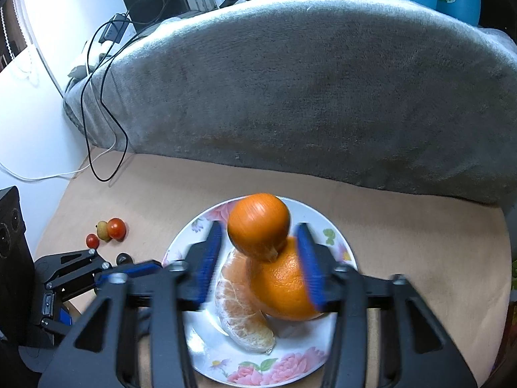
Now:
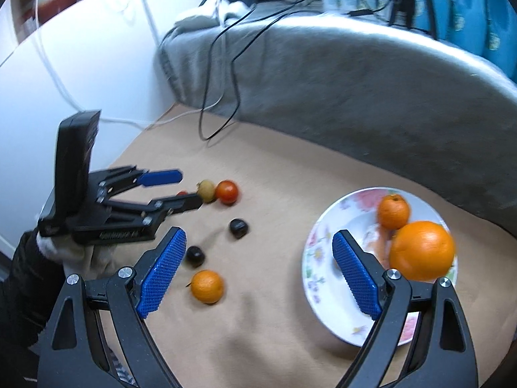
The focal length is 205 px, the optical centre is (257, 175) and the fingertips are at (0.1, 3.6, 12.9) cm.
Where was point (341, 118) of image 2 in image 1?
[192, 129]
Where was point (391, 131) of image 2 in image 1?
[240, 127]
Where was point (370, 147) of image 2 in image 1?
[236, 150]
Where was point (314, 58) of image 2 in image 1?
[144, 80]
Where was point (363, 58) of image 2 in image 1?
[175, 62]
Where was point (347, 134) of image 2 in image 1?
[208, 144]
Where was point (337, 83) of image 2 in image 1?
[170, 96]
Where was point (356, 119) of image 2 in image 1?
[203, 127]
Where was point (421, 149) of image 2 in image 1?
[286, 136]
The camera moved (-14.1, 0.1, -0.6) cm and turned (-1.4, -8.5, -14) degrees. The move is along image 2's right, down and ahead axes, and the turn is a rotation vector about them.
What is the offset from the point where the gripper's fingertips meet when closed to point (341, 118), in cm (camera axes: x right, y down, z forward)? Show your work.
Match in image 1: (192, 129)
Lens distortion: too large to triangulate
Depth by eye ≈ 25.5 cm
Right of the camera ≈ 11.3 cm
Down from the camera ≈ -7.7 cm
Offset = (right, down, depth) − fingertips = (11.3, -7.7, 25.5) − (0.1, 3.6, 12.9) = (11.2, -11.3, 12.6) cm
Between the fingers? no
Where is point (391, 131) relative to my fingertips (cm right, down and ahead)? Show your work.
Match in image 1: (240, 127)
Lens distortion: too large to triangulate
Depth by eye ≈ 21.4 cm
Right of the camera ≈ 16.8 cm
Down from the camera ≈ -5.5 cm
Offset = (right, down, depth) − fingertips = (16.8, -5.5, 21.4) − (0.1, 3.6, 12.9) = (16.7, -9.1, 8.5) cm
Between the fingers? no
